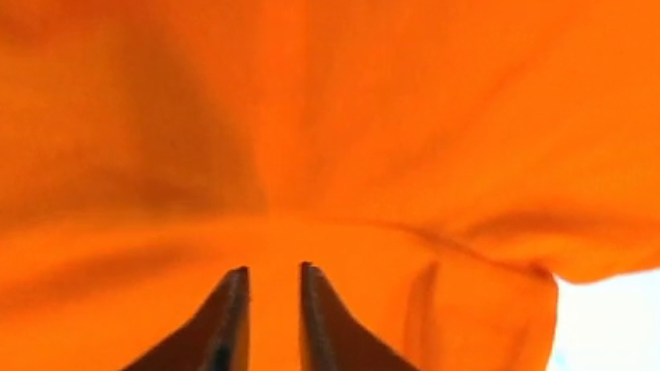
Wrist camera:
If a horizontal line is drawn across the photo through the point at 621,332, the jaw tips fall above it.
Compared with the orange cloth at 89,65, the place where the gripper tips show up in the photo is lower.
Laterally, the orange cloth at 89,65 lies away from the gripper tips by 0.042 m to the left.
